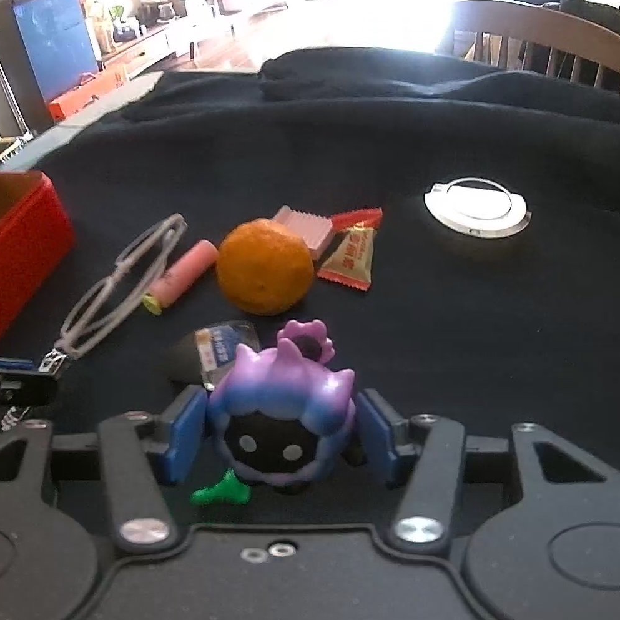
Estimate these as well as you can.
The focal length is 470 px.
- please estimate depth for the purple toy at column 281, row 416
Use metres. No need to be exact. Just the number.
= 0.13
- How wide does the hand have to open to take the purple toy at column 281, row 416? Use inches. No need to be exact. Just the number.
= 2
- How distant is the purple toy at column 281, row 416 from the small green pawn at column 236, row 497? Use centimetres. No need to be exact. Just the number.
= 9
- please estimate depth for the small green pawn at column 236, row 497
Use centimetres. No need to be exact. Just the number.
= 19
